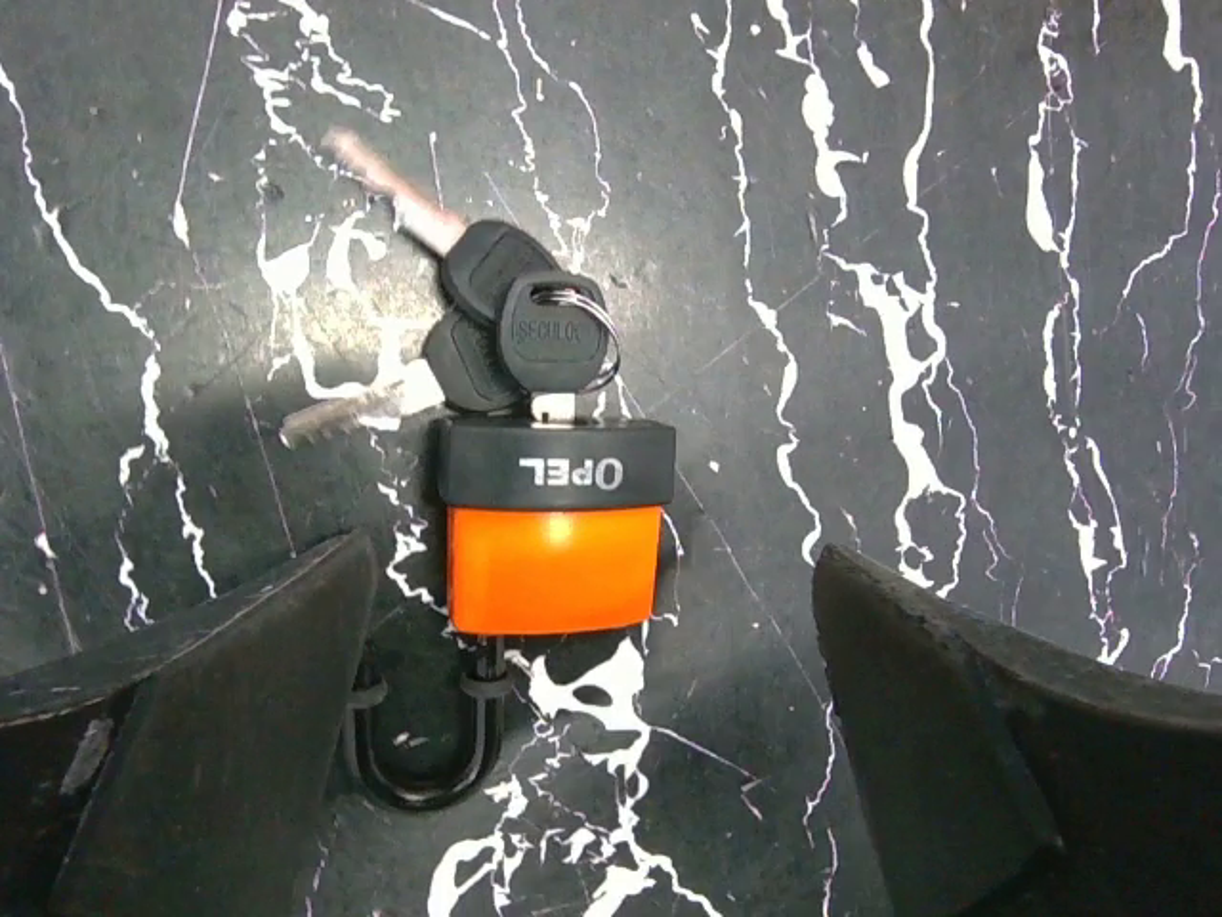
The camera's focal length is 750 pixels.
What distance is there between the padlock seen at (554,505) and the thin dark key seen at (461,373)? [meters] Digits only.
0.036
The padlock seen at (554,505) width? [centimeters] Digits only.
4.2
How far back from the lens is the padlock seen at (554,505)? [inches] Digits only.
5.5
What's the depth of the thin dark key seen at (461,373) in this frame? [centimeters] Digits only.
15.5
